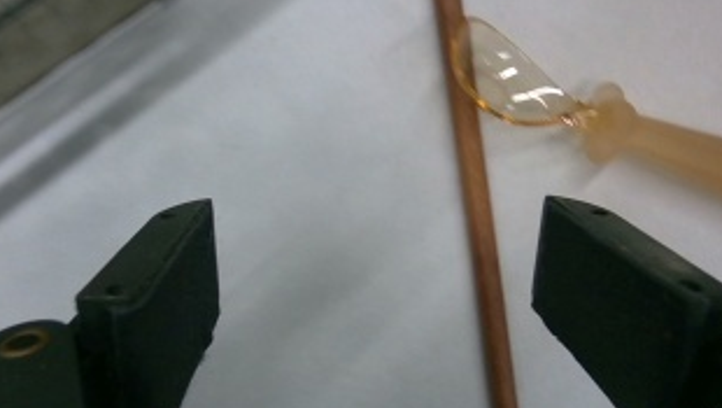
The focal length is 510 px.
Operator: Based on this photo, what's the distance between the chopstick @ (473, 206) and the surface at (180, 280) in cm? Round it.
Robot: 10
Operator: What distance separates the chopstick @ (473, 206) from the camera in cm? Round it.
Robot: 15
Operator: Is the surface at (569, 406) in front of the surface at (553, 294), as seen from the camera? (Y/N)
Robot: N
Operator: For the surface at (180, 280) and the surface at (632, 124), which is farther from the camera?
Robot: surface at (632, 124)
Operator: distance from camera to the surface at (178, 117) in cm? Round it.
Robot: 15
Operator: How far is the surface at (643, 94) from me, looking through this camera in cm? Round it.
Robot: 17
Operator: Find the distance between the surface at (418, 103) and the camera. Use cm. Round it.
Robot: 16
